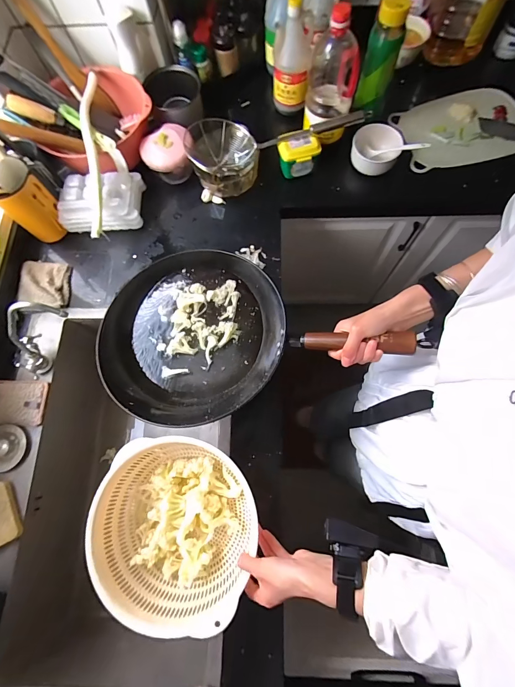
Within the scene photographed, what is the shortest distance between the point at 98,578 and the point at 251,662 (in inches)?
14.48

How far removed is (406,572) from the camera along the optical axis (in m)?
0.38

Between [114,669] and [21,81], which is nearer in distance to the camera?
[114,669]

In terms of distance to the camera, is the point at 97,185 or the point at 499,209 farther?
the point at 499,209

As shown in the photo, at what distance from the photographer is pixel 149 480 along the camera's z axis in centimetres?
59.0

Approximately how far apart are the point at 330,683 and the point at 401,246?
1045 mm

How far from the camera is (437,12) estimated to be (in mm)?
778

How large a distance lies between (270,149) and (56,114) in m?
0.47

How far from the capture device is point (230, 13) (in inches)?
32.86

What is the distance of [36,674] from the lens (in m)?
0.56

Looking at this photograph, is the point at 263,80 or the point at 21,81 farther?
the point at 263,80

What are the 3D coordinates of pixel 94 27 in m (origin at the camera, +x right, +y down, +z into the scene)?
(-0.370, -0.717, 0.727)

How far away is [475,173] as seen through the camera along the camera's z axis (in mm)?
755

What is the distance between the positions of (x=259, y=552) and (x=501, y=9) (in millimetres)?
1306

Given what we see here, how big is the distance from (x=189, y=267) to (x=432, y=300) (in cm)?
43.4

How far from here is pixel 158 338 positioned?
2.039 feet

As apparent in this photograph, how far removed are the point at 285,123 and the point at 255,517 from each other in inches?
38.65

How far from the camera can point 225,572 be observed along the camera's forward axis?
534mm

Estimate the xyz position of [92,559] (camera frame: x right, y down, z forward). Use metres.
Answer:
(-0.251, 0.327, 0.500)

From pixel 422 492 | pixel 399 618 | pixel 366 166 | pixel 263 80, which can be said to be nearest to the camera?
pixel 399 618

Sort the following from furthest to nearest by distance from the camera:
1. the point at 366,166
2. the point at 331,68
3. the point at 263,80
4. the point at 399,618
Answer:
the point at 263,80 > the point at 366,166 > the point at 331,68 > the point at 399,618

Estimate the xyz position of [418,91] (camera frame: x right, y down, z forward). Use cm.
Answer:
(47.0, -73.6, 92.6)

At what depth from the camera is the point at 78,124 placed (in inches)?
28.28
